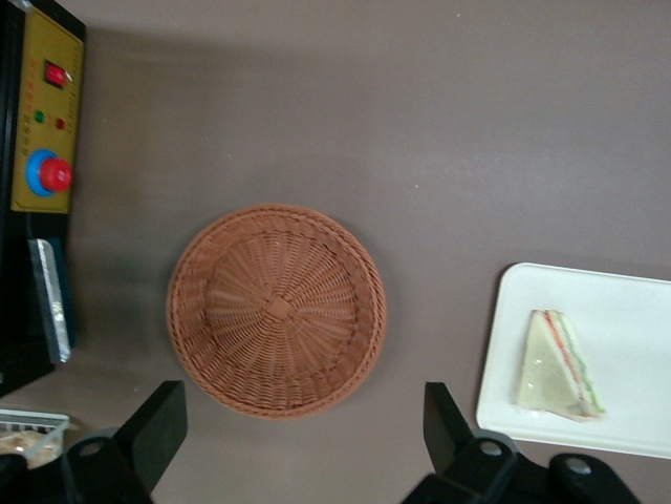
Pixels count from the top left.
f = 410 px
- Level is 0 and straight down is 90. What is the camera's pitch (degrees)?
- 84°
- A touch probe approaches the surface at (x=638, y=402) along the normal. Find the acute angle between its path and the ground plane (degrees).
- 90°
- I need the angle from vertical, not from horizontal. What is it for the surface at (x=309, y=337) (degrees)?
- 89°
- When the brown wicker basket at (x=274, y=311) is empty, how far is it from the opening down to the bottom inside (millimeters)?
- 43 mm
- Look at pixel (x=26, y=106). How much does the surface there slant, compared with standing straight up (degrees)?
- 4°
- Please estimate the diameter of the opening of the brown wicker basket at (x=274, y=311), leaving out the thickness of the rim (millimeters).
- 273 mm
